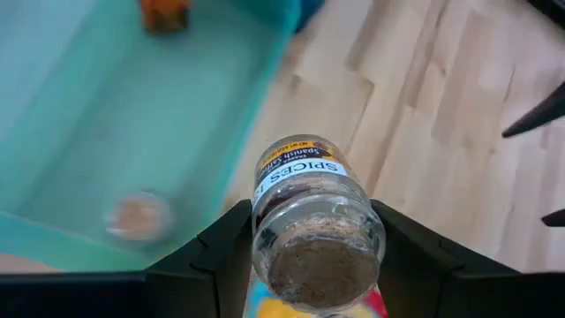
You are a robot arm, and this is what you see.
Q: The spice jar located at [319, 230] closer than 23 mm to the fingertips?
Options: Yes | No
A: No
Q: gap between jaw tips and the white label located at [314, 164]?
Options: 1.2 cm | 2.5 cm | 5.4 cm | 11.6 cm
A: 2.5 cm
